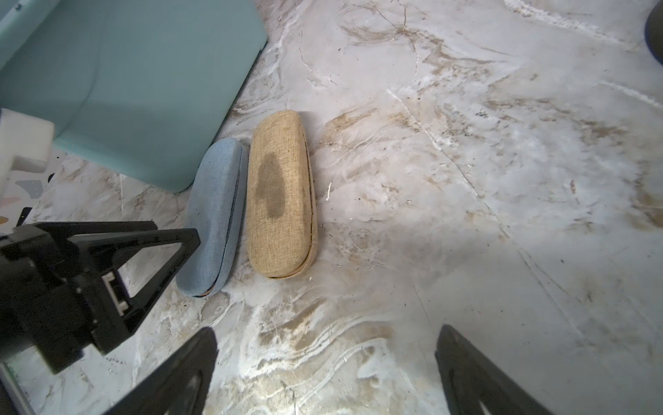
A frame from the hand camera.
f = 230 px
1. Are your fingers closer to the tan case at <281, 222> or the light blue case at <215, 209>? Format: JSON
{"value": "tan case"}
